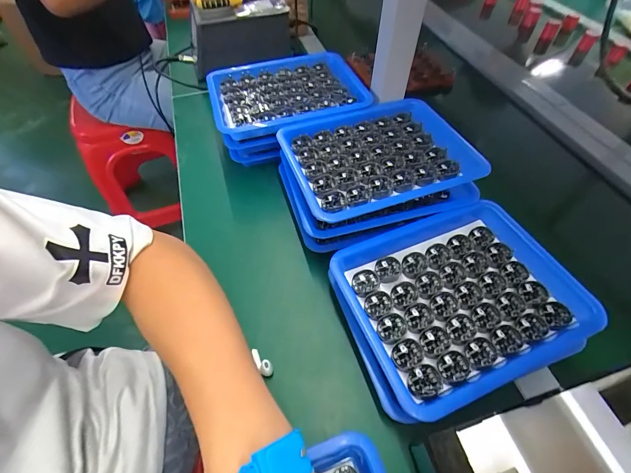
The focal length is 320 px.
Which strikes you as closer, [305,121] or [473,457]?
[473,457]

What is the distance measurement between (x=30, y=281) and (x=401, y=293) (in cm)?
30.6

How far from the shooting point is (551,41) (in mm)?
749

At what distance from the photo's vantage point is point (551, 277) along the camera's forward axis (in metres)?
0.314

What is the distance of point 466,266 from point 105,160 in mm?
1090

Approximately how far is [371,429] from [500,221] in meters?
0.261

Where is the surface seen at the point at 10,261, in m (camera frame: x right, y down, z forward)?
(-0.209, 0.017, 0.228)

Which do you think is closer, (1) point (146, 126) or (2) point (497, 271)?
(2) point (497, 271)

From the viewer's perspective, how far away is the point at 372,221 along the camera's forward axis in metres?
0.363

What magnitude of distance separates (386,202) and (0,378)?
369mm

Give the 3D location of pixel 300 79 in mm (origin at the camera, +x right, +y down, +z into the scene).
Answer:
(-22, -242, 503)

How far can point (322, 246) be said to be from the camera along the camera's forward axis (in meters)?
0.379

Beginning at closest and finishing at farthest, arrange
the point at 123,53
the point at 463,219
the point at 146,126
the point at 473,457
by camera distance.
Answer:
the point at 473,457 → the point at 463,219 → the point at 123,53 → the point at 146,126

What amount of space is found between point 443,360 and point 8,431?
37.0cm

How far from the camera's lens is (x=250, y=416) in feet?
0.722

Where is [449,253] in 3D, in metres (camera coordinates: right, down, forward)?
(0.149, 0.018, 0.349)

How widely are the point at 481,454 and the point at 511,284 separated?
0.175 metres

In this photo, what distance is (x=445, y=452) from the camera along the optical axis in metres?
0.209

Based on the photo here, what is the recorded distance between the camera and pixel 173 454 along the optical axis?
0.382 metres

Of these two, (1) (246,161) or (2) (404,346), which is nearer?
(2) (404,346)

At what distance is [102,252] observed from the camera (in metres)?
0.262

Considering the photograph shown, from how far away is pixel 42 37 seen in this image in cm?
77.1

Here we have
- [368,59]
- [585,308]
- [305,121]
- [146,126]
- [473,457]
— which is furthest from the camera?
[146,126]
